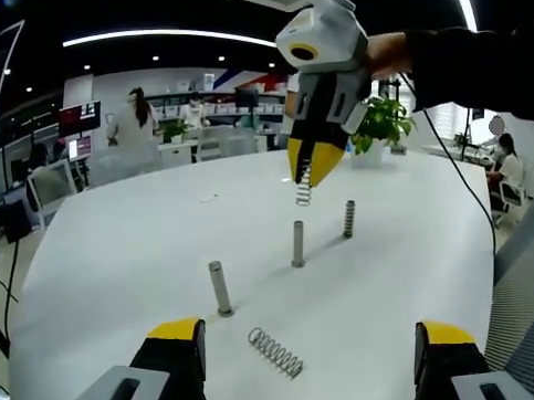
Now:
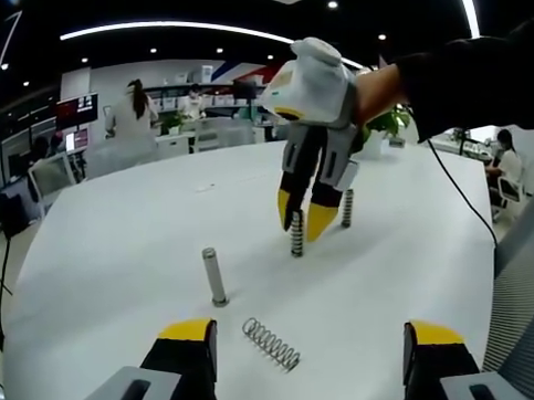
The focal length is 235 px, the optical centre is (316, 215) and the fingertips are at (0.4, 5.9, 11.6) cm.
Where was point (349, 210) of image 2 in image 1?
[351, 221]
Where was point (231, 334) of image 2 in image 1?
[237, 343]
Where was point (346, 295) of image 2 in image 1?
[349, 304]
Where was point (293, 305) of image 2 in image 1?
[297, 315]
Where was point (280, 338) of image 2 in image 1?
[284, 347]
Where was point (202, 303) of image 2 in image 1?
[208, 313]
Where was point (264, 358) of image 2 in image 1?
[268, 366]
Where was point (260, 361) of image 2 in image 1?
[264, 369]
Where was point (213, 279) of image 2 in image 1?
[219, 290]
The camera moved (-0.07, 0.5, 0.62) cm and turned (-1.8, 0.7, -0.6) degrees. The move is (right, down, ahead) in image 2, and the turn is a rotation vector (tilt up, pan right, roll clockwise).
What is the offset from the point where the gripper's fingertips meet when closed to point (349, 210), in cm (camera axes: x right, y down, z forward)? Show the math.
Same point in image 1: (351, 221)
Lens distortion: small
With the camera's turn undone = (351, 221) rotated by (1.8, -0.7, 0.6) degrees = (348, 214)
Shift in y = 214 - 210 = 4 px, too small to triangulate
Depth ≈ 35.8 cm
Right of the camera = (x - centre x) · depth / focal length = (349 - 316) · 35.8 / 235 = 5.0 cm
Down from the camera = (y - centre y) · depth / focal length = (210 - 215) · 35.8 / 235 = -0.8 cm
Offset = (right, down, depth) - fingertips = (5.0, -0.8, 35.8) - (0.4, 5.9, 11.6) = (4.6, -6.7, 24.2) cm
Between the fingers? no
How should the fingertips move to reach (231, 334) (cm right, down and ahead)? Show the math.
Same point in image 1: (237, 343)
Lens distortion: too large to triangulate
Depth ≈ 16.9 cm
Right of the camera ≈ -7.1 cm
Down from the camera ≈ 9.9 cm
Offset = (right, down, depth) - fingertips = (-7.1, 9.9, 16.9) - (0.4, 5.9, 11.6) = (-7.5, 4.0, 5.3) cm
Between the fingers? no
